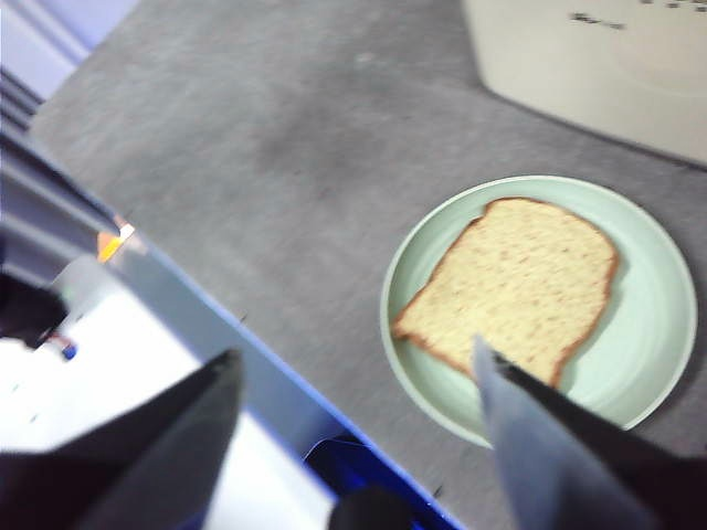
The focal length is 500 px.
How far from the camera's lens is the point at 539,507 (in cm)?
9.7

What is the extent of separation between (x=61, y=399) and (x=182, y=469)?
18.15 inches

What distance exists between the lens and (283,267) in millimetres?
449

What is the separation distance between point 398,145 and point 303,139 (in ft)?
0.352

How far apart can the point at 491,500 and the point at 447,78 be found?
36.2 centimetres

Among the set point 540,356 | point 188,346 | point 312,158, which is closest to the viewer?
point 540,356

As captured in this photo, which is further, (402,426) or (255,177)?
(255,177)

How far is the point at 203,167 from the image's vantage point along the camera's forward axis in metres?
0.547

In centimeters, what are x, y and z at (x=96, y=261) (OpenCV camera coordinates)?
(-28.6, -0.2, 53.9)

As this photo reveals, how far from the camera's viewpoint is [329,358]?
395 millimetres

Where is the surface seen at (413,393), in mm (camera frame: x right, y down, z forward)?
(35, 88, 337)

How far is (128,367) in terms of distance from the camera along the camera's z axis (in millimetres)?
460

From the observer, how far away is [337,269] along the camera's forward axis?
16.79 inches

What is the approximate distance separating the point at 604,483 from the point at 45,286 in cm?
59.7

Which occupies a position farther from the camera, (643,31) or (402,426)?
(402,426)

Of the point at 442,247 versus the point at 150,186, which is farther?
the point at 150,186

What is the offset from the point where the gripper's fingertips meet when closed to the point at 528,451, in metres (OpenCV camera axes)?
(0.033, 0.012, -0.033)

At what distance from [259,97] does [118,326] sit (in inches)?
11.30

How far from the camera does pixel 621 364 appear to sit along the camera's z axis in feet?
1.049

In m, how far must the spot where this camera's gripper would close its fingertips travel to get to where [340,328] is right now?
0.270

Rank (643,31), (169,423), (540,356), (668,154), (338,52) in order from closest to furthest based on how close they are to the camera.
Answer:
(169,423)
(643,31)
(540,356)
(668,154)
(338,52)

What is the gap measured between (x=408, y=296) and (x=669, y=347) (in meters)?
0.174

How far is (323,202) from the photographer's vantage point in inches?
18.31

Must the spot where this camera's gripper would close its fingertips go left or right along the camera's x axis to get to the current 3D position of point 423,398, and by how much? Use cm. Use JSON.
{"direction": "right", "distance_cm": 4.1}

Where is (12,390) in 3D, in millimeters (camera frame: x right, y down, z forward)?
(-349, 127, 497)

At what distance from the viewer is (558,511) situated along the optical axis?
0.296 ft

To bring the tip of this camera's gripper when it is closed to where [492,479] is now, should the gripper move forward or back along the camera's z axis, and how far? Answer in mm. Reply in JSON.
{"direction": "forward", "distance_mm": 186}
